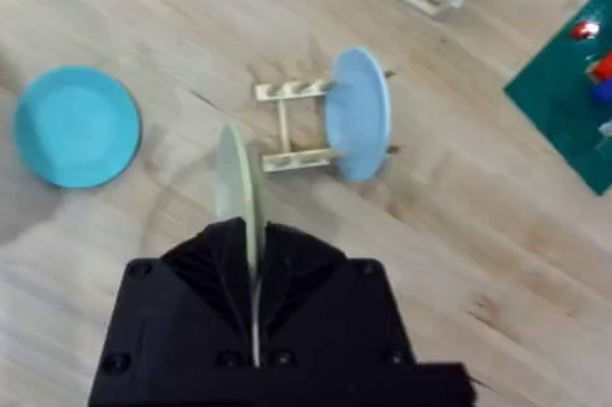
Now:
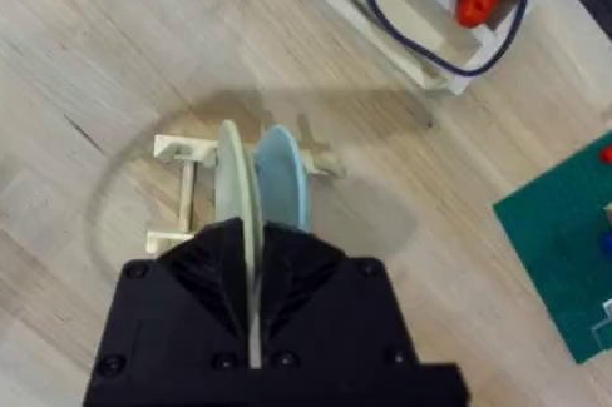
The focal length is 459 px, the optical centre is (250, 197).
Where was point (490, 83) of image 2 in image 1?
[477, 2]
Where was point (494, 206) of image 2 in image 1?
[504, 89]
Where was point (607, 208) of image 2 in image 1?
[586, 71]
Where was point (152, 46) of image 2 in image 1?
[239, 29]
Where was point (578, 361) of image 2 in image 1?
[599, 193]
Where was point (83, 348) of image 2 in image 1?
hidden
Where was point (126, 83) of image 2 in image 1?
[226, 58]
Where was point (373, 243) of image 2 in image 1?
[422, 138]
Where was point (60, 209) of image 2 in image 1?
[198, 157]
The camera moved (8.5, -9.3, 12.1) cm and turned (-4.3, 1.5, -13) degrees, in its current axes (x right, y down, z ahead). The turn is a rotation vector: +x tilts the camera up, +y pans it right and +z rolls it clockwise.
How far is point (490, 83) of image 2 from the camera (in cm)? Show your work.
Same point in image 1: (477, 2)
Lens distortion: small
Corrected for the turn = (477, 2) rotated by (4.3, -1.5, 13) degrees = (511, 20)
Parallax in y = 20 - 83 = -63 px
Pixels from centre = 20 - 197 = -177 px
Depth = (focal length * move down - pixels from centre * move ahead) / parallax = (459 * (-9.3) - (-177) * 12.1) / (-63) = (-4268.7 - (-2141.7)) / (-63) = -2127 / (-63) = 33.8 cm
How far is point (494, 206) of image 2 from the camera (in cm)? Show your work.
Same point in image 1: (504, 89)
Lens distortion: small
Corrected for the turn = (504, 89) rotated by (4.3, -1.5, 13) degrees = (514, 113)
Parallax in y = 113 - 206 = -93 px
Pixels from centre = 113 - 197 = -84 px
Depth = (focal length * move down - pixels from centre * move ahead) / parallax = (459 * (-9.3) - (-84) * 12.1) / (-93) = (-4268.7 - (-1016.4)) / (-93) = -3252.3 / (-93) = 35.0 cm
